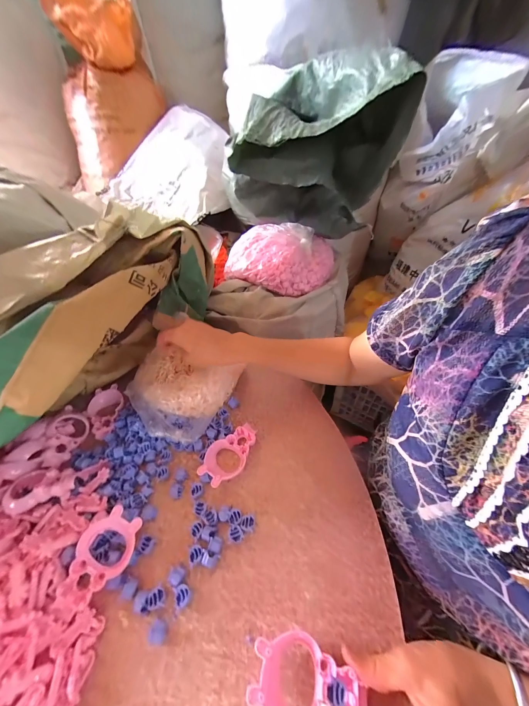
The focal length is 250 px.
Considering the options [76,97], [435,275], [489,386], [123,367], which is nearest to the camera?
[489,386]

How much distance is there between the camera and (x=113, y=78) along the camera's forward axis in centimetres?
101.3

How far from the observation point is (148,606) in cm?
27.3

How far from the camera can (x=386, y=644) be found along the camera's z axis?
24.6cm

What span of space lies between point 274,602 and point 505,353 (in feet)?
1.11

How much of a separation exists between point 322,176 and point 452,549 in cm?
69.6

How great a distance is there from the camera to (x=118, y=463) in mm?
385

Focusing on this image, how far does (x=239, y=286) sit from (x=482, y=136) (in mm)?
692

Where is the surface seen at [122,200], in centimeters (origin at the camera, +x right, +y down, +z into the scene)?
(-57.4, -61.4, 100.1)

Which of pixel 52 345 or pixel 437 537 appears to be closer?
pixel 437 537

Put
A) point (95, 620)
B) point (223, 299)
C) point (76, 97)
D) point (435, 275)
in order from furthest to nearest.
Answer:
point (76, 97)
point (223, 299)
point (95, 620)
point (435, 275)

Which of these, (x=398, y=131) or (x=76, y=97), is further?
(x=76, y=97)

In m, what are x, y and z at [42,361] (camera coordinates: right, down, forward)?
(-0.247, 0.009, 0.276)

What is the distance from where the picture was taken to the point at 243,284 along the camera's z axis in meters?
0.65

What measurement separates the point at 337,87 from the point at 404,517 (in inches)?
37.09

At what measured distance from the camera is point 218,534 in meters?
0.32

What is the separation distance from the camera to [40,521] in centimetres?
32.2

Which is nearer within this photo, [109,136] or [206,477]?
[206,477]

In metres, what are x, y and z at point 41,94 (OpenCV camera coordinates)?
(-1.072, -1.242, 1.193)

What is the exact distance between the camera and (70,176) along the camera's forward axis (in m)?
1.33

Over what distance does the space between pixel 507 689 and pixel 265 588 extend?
230 millimetres

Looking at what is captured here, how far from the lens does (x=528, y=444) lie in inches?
6.26

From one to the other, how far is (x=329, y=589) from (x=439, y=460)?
7.85 inches
